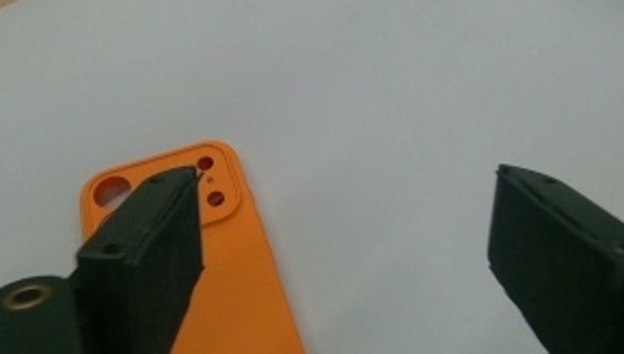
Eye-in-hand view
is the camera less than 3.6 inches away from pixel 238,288 no
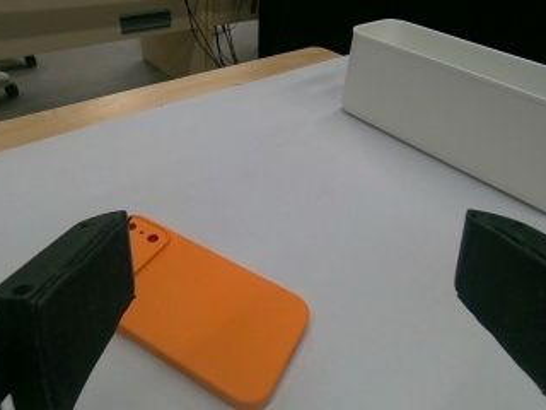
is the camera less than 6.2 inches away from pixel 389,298 no
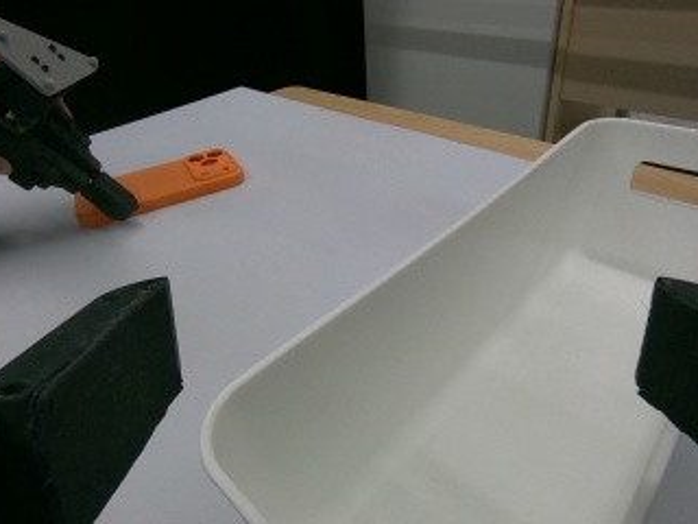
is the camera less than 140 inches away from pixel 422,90 yes
